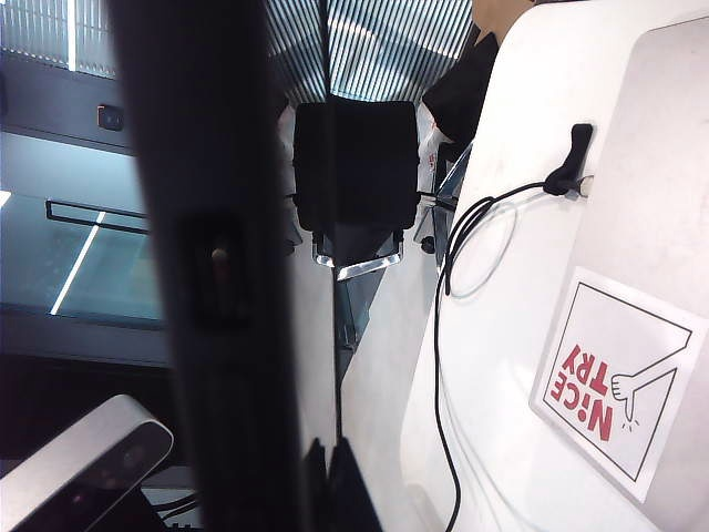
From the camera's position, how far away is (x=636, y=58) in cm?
27.5

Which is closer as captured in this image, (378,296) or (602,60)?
(602,60)

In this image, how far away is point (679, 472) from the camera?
0.714 feet

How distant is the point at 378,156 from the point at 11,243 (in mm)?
2687

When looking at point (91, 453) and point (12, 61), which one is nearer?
point (91, 453)

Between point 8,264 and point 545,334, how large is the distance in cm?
360.1

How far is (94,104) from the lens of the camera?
87.66 inches

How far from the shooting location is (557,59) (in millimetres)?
378

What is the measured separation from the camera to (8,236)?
3.064 m

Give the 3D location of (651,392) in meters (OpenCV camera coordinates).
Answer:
(0.136, 0.060, 0.237)

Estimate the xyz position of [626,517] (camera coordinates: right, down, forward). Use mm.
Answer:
(136, 130, 259)

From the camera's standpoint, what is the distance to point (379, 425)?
95.82 inches

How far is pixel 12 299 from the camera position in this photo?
317.2cm

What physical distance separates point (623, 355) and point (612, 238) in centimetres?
6.3

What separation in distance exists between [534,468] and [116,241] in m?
3.379

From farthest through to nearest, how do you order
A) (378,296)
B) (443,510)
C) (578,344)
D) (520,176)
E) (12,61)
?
(378,296) → (12,61) → (443,510) → (520,176) → (578,344)

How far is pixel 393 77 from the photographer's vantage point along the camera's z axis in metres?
2.109

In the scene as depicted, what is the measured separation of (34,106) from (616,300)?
2.563 metres

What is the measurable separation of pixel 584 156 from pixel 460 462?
25.8 centimetres

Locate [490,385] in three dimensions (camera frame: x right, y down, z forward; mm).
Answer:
(101, 94, 393)

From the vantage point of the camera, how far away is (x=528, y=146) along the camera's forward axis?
39.6 centimetres

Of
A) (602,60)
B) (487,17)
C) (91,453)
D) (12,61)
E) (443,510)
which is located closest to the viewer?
(91,453)
